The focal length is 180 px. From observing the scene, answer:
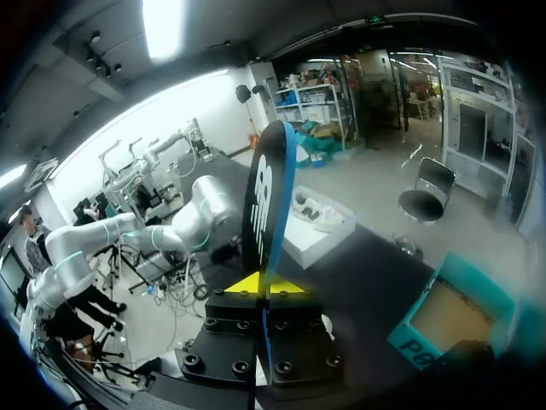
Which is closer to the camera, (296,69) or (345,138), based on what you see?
(345,138)

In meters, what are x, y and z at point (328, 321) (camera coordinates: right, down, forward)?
(0.157, 0.293, 0.375)

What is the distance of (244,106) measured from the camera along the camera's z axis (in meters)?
4.437

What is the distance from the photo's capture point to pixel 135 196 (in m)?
3.293

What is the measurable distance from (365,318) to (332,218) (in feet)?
1.422

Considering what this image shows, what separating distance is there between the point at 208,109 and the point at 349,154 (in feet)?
11.692

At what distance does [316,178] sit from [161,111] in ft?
12.914

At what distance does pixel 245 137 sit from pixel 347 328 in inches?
199.84

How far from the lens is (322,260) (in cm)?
64.9

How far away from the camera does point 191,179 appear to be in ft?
6.459

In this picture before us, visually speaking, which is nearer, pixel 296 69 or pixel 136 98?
pixel 136 98

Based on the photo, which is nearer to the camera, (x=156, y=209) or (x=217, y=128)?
(x=156, y=209)

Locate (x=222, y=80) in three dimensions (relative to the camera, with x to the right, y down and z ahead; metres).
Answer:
(-1.203, -3.357, 3.846)

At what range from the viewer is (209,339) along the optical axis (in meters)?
0.059

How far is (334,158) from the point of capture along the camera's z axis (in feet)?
10.516

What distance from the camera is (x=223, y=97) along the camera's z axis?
160.58 inches

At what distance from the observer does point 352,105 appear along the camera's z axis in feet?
9.098

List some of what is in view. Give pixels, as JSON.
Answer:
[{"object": "open teal cardboard shoebox", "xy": [409, 345]}, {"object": "flat black insole", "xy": [266, 206]}]
